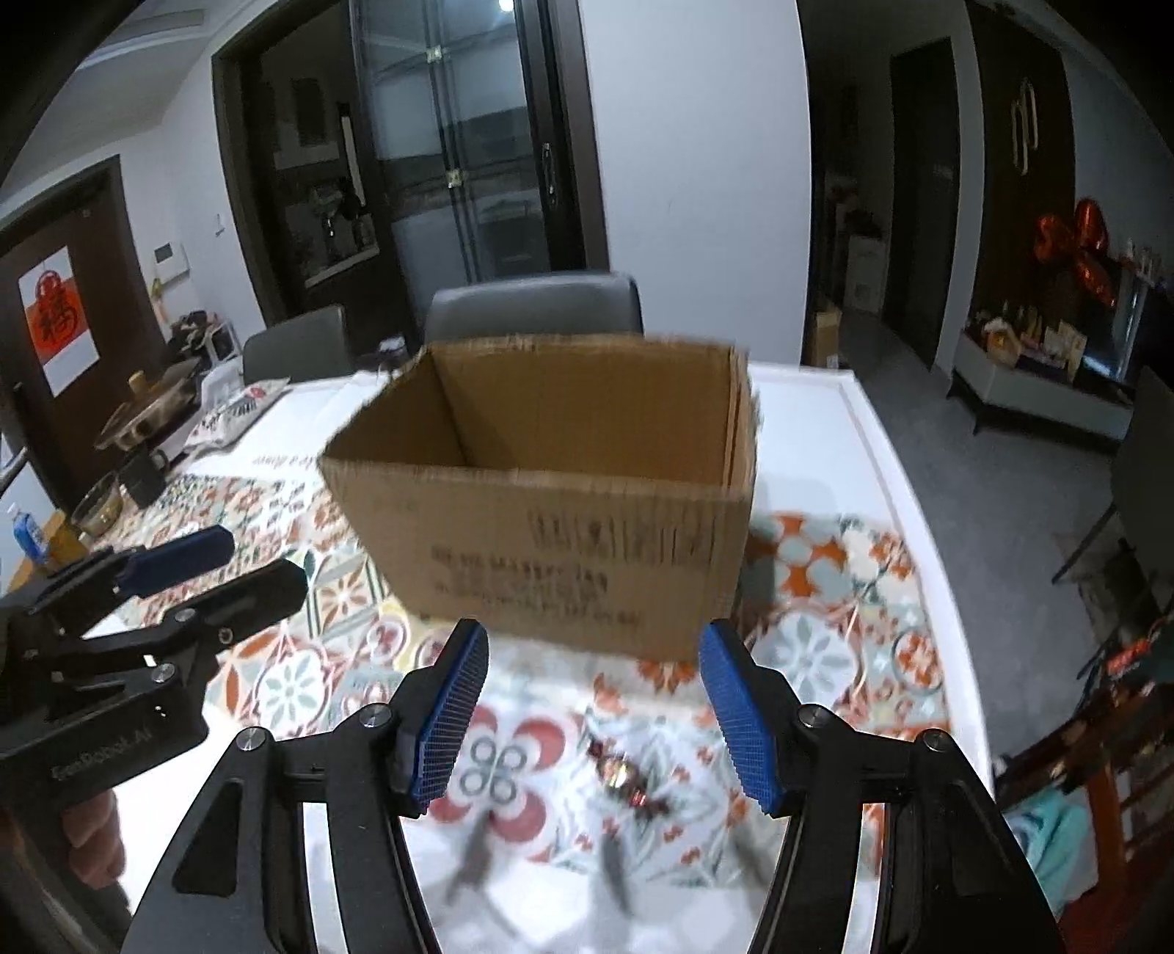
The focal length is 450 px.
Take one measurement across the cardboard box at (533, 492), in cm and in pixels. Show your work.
Physical span ≈ 19.9 cm
Opposite edges: (515, 633), (554, 337)
Span in the image = √((554 - 515)² + (633 - 337)²) = 299 px
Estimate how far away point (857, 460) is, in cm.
40.1
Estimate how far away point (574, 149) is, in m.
0.96
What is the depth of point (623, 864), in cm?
18.2
